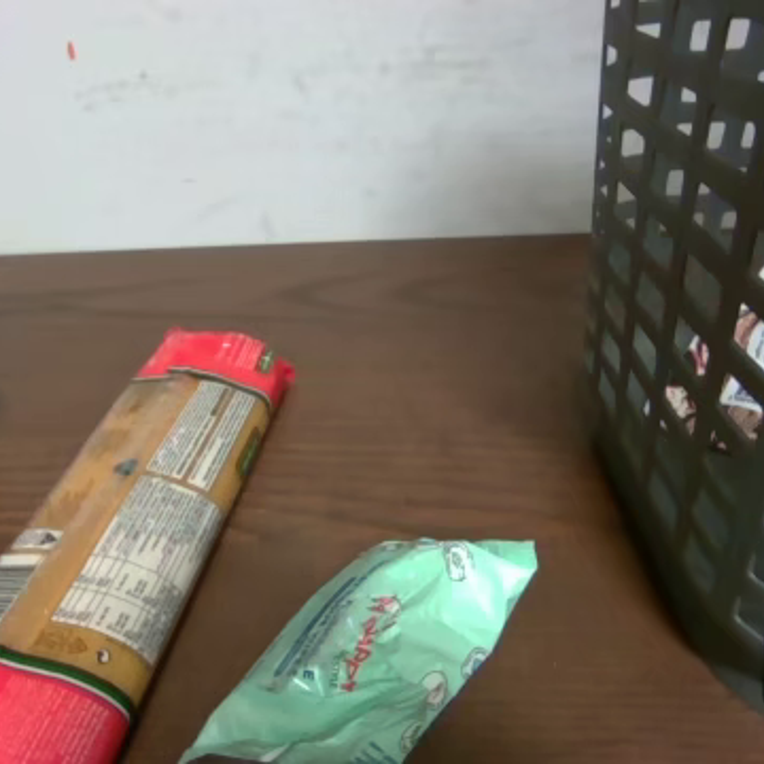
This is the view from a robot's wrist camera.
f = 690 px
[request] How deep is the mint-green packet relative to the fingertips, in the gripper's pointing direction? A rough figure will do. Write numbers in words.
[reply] Ninety-two millimetres.
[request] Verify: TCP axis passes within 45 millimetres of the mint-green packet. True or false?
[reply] False.
